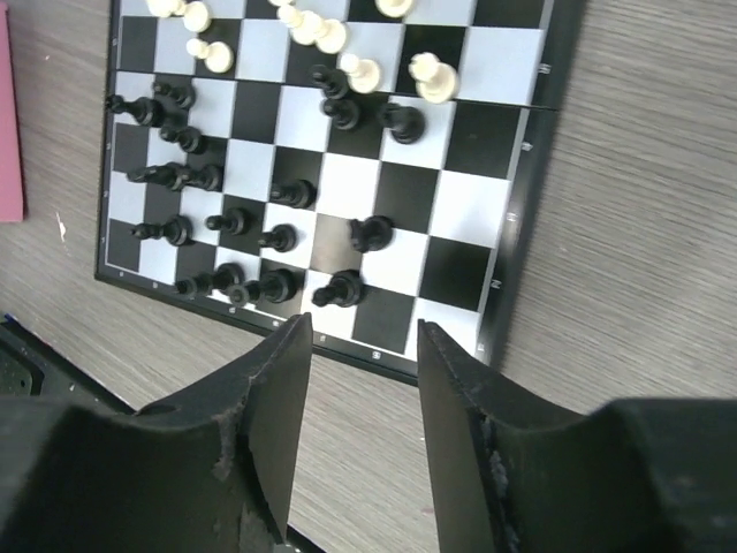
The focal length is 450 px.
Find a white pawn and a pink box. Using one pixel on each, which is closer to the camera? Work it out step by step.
White pawn: at (435, 77), depth ~ 19.5 cm
Pink box: at (12, 184), depth ~ 34.8 cm
Depths: 19.5 < 34.8
Closer: white pawn
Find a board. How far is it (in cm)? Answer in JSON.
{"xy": [458, 190], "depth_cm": 21.2}
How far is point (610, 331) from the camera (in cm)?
20.9
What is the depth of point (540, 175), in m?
0.199
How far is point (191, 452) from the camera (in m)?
0.054
